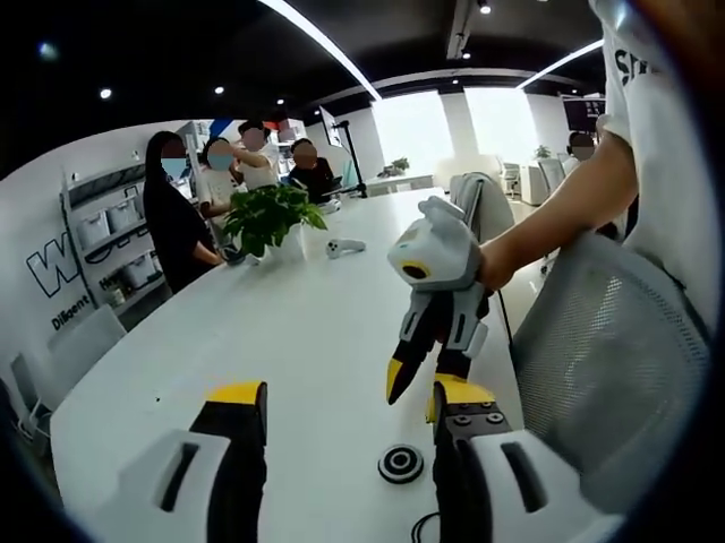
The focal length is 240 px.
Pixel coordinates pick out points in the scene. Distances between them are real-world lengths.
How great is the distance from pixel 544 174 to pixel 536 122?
4434mm

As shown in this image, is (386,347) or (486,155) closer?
(386,347)

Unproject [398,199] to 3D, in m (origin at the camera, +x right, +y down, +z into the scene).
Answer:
(0.274, -0.506, 1.534)

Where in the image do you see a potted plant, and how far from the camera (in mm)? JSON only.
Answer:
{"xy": [266, 216], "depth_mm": 719}

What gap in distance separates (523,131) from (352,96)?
4132 millimetres

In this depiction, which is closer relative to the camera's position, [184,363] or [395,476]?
[395,476]

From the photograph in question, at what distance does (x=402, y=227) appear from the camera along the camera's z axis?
2.968 ft

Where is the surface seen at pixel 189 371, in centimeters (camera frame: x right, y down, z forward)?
(-34.6, 20.0, 37.6)

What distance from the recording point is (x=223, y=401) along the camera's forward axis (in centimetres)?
8.1

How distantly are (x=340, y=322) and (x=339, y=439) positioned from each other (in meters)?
0.237

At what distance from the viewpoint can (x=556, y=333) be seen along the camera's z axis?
0.206 metres

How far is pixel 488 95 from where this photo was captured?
3789 millimetres

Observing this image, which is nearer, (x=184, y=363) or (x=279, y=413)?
(x=279, y=413)

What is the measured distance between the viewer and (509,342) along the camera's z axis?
0.294 meters

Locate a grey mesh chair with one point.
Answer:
[612, 362]

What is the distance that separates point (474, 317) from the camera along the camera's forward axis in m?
0.191

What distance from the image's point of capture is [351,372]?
323mm

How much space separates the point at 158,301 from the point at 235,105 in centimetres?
317.9

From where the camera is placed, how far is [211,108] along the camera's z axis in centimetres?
241.3
